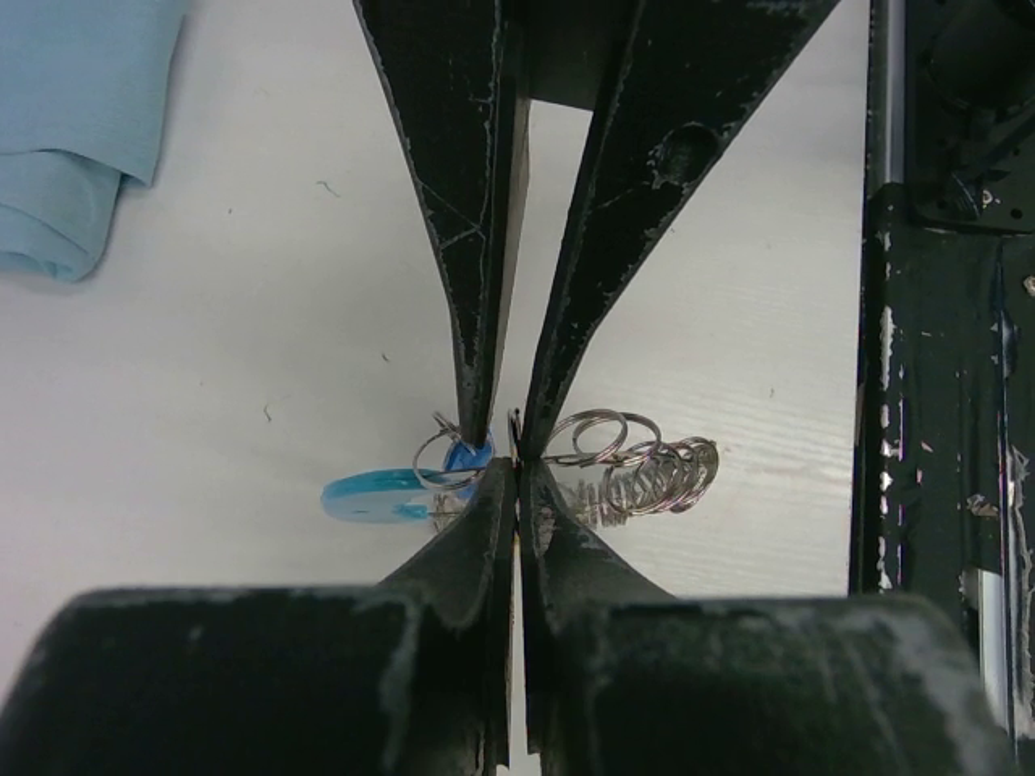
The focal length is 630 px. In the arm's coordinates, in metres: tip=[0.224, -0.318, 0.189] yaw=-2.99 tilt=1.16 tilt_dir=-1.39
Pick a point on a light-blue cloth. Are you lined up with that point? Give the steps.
Light-blue cloth: at (84, 63)
Going straight down, the gripper lands at: (540, 520)
Error right in the picture ≈ -0.244 m
Error up in the picture ≈ 0.242 m
Picture right, in the arm's axes = (cos(yaw), sin(yaw)) = (cos(-2.99), sin(-2.99)) = (-0.989, -0.151)
Picture up, in the arm's axes = (-sin(yaw), cos(yaw)) = (0.151, -0.989)
Move = error right · picture right + error up · picture up = -0.244 · (-0.989, -0.151) + 0.242 · (0.151, -0.989) = (0.278, -0.202) m
Goal = tip + move = (0.224, -0.318) + (0.278, -0.202) = (0.502, -0.520) m
Length of the move = √(0.278² + (-0.202)²) = 0.344 m
Lined up (within 0.02 m)? 0.344 ≥ 0.02, so no
